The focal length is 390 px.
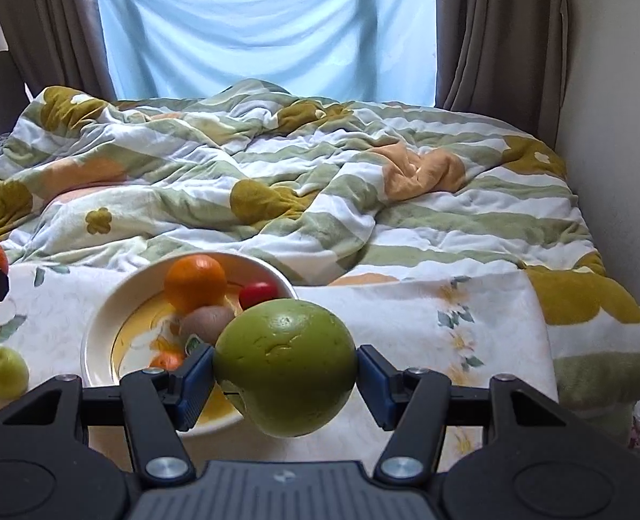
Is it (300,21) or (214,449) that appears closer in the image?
(214,449)

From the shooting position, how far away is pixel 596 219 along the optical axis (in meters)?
0.903

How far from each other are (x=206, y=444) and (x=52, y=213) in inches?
30.99

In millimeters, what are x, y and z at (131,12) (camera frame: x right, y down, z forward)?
(-736, -1004, 1251)

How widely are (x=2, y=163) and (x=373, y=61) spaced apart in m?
1.320

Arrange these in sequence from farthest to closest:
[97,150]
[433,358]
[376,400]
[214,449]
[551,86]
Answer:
[551,86], [97,150], [433,358], [214,449], [376,400]

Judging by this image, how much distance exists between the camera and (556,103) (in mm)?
1079

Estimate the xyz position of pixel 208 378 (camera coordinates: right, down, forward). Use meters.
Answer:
(-0.035, 0.038, 0.119)

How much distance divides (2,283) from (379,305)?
33.1 cm

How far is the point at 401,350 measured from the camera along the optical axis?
0.340 meters

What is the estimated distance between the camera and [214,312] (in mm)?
317

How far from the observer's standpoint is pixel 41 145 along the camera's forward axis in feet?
3.090

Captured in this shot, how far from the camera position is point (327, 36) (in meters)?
1.300

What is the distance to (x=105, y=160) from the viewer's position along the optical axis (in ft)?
2.853

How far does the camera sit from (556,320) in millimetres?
477

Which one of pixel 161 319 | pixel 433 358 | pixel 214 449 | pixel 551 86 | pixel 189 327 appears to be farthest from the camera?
pixel 551 86

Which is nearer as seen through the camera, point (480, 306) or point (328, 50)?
point (480, 306)

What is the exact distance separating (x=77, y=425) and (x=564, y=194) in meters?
0.964

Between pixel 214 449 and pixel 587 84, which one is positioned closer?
pixel 214 449

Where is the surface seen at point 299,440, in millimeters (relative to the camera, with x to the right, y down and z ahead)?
(-13, 137, 282)

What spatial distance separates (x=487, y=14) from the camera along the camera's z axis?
100.5cm

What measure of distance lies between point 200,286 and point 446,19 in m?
1.221

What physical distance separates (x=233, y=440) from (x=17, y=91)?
176.6 cm
